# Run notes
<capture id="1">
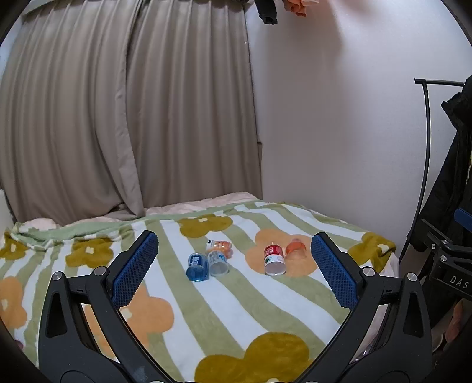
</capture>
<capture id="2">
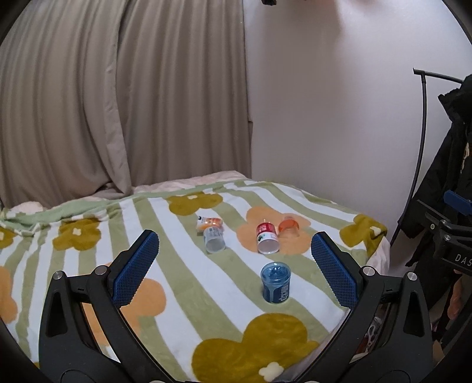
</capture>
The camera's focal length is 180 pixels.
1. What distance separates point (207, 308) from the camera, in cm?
32.3 centimeters
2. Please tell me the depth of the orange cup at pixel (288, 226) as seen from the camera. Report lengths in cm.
56.9 centimeters
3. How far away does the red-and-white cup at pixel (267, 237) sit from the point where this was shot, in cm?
50.0 centimeters
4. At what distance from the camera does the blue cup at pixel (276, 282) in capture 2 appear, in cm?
32.3 centimeters
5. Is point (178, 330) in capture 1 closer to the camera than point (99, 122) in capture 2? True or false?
true
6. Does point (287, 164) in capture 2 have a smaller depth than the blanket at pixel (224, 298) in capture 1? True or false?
false
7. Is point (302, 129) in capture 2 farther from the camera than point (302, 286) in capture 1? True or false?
true
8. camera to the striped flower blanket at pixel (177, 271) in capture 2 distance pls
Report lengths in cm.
43.3 centimeters
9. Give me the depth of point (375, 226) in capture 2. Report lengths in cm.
50.2 centimeters
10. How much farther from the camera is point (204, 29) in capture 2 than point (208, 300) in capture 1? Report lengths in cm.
48.0 centimeters
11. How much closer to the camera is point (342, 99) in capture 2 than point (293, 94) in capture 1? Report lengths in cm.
25.3 centimeters
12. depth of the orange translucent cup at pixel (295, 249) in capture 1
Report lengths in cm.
54.5 centimeters
